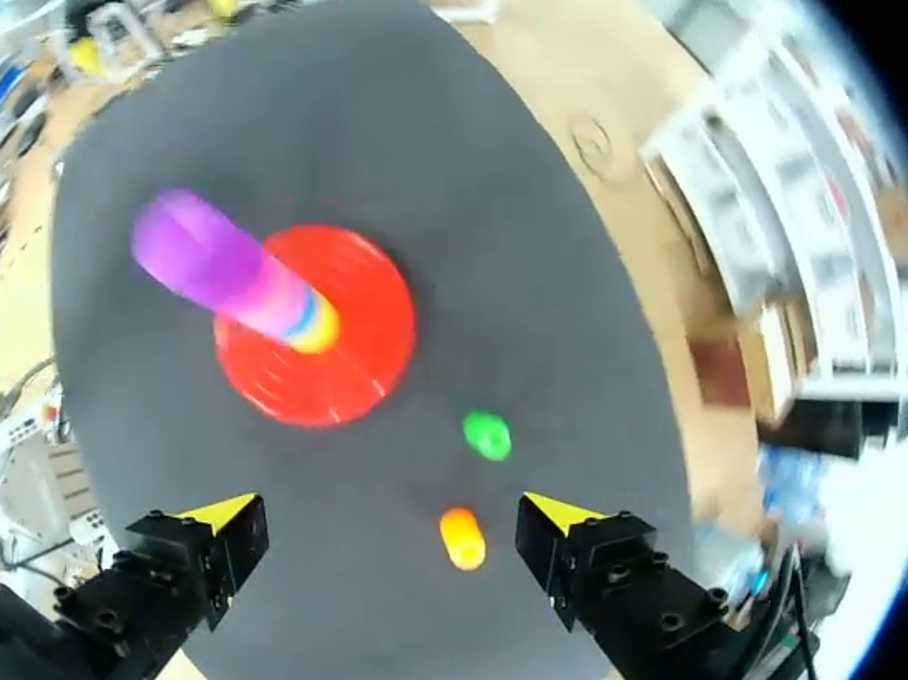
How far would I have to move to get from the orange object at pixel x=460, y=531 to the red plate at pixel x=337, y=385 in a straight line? About 6 inches, straight-line.
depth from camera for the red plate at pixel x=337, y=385 It's roughly 11 inches from the lens.
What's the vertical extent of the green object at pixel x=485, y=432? It stands 2 inches high.
